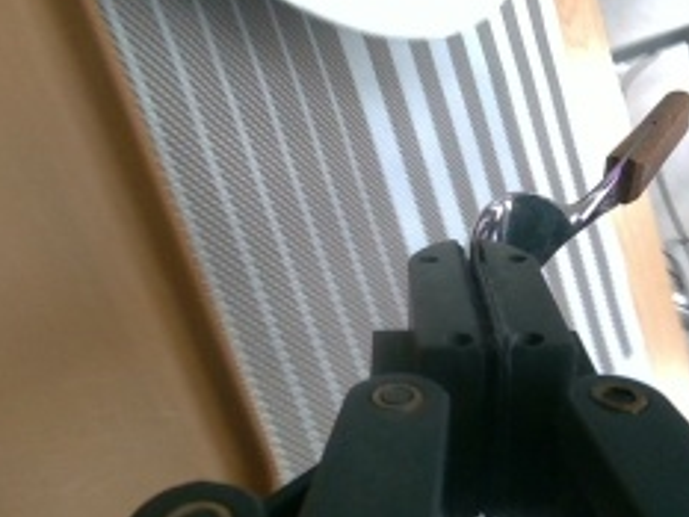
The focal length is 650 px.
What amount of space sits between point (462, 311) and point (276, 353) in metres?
0.104

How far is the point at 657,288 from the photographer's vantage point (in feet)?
1.275

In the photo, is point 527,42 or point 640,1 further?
point 640,1

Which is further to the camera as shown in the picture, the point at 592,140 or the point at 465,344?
the point at 592,140

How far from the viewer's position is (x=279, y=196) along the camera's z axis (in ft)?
0.628

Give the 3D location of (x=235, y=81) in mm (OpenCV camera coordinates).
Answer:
(-30, -50, 184)

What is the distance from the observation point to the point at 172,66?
6.79 inches

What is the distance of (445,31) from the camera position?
19.3 centimetres

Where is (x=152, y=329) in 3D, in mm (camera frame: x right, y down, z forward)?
(-46, 17, 161)

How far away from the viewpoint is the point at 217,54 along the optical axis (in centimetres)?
18.1

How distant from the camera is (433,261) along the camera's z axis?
124 millimetres

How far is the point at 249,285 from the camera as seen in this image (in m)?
0.183

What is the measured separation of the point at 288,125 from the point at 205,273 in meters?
0.052

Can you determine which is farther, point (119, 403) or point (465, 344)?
point (119, 403)

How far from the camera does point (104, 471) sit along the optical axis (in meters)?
0.152

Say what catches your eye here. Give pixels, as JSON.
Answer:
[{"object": "brown wooden handle", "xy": [652, 143]}]

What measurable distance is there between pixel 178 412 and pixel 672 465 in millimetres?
129

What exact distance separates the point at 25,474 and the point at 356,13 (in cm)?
13.5
